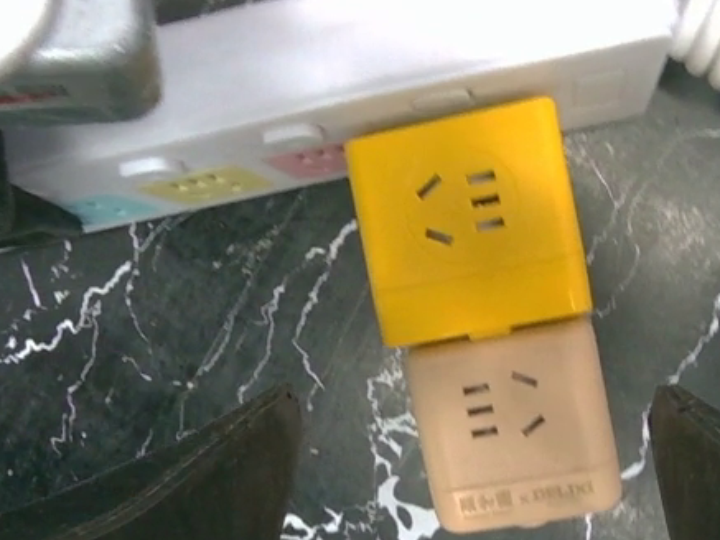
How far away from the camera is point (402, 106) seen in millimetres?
188

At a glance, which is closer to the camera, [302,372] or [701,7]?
[701,7]

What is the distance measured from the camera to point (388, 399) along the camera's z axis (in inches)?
10.61

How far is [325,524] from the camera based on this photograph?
0.923ft

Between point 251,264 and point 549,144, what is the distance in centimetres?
13.3

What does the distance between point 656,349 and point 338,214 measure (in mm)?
125

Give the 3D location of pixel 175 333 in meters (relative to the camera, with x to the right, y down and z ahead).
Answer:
(-0.069, 0.025, 0.289)

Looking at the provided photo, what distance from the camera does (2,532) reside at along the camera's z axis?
0.080 metres

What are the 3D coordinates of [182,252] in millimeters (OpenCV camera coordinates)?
(-65, -6, 284)

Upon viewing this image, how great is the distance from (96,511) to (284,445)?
57 millimetres

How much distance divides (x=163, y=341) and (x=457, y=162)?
152mm

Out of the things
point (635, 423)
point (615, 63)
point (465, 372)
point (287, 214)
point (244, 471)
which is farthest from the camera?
point (287, 214)

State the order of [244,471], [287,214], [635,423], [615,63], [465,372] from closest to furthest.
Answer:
[244,471] → [615,63] → [465,372] → [635,423] → [287,214]

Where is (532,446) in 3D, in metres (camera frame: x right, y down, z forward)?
(0.050, 0.051, 0.198)

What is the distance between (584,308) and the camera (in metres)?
0.185

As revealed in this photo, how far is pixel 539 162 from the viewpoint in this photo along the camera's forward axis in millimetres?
185

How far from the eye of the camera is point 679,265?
23.7cm

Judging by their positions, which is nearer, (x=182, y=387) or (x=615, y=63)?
(x=615, y=63)

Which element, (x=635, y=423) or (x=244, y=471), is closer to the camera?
(x=244, y=471)

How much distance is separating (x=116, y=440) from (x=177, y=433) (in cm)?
2.6

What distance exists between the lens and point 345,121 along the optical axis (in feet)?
0.637

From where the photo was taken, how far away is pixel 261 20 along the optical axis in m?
0.186

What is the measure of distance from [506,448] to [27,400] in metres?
0.204
